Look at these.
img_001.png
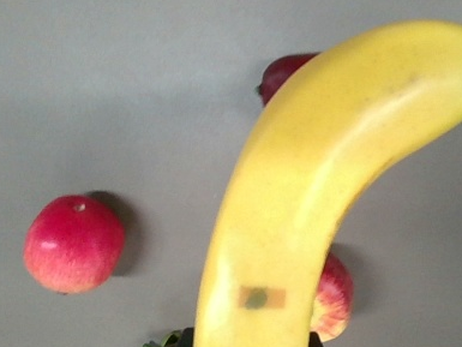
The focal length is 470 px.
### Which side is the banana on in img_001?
right

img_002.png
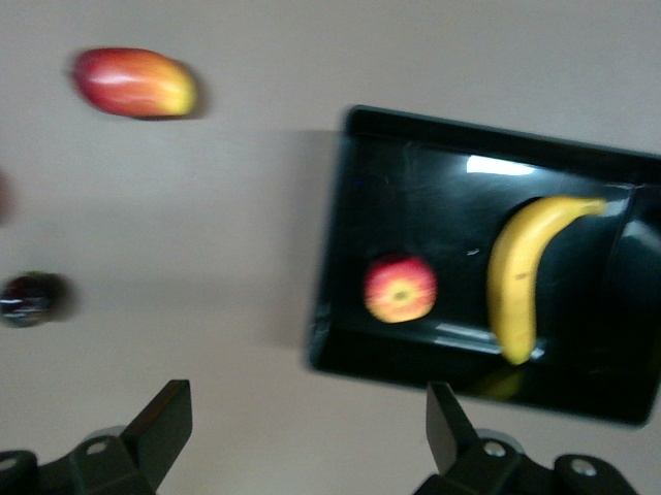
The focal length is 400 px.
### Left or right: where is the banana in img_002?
right

